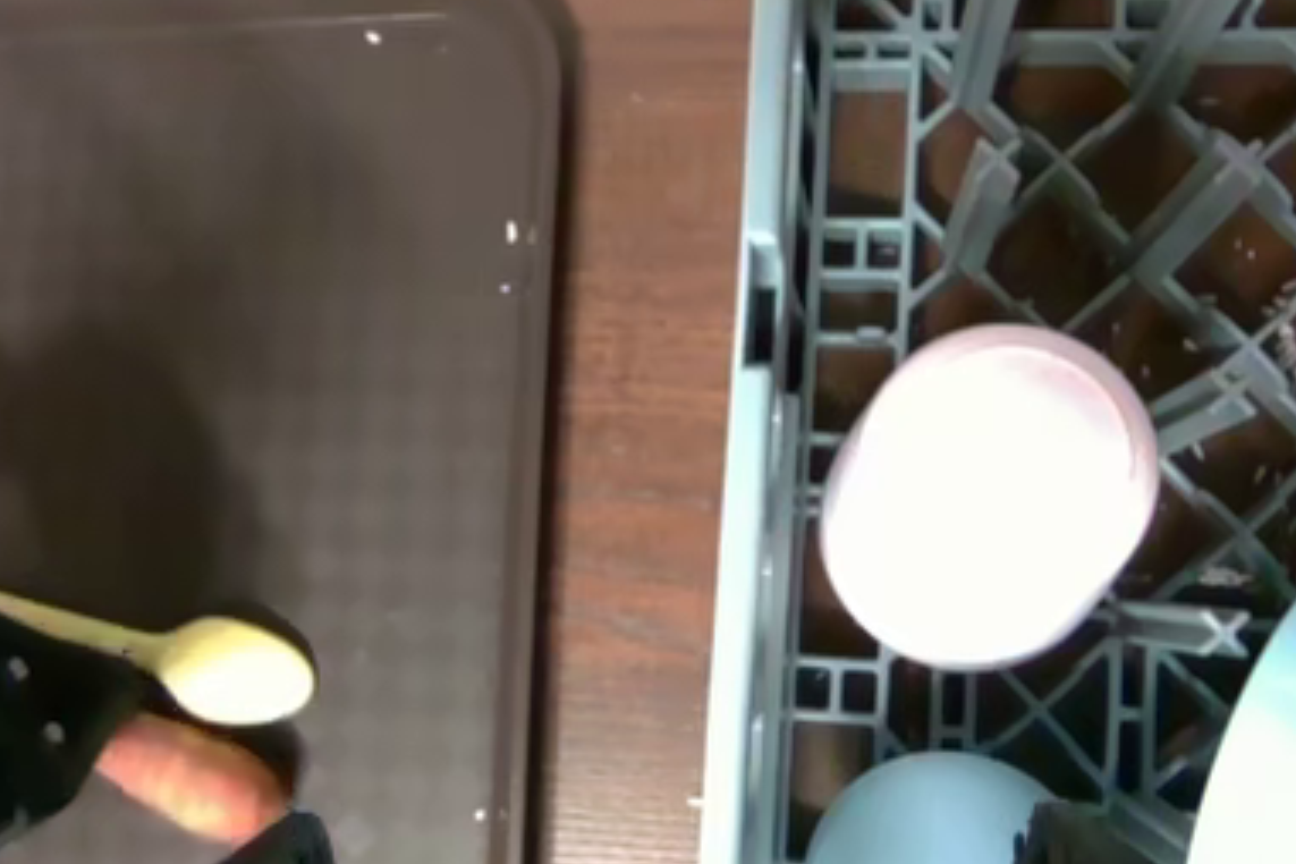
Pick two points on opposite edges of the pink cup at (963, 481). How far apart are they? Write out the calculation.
Physical span ≈ 5.6 cm
Opposite edges: (866, 414), (1110, 581)
Span in pixels = √((1110 - 866)² + (581 - 414)²) = 296 px
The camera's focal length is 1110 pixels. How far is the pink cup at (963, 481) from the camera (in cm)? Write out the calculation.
Distance from the camera = focal length × physical span / span in pixels = 1110 × 5.6 / 296 = 21.0 cm
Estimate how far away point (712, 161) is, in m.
0.361
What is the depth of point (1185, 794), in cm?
30.8
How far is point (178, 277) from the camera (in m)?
0.388
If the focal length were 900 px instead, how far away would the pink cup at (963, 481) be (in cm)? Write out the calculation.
Distance from the camera = focal length × physical span / span in pixels = 900 × 5.6 / 296 = 17.0 cm
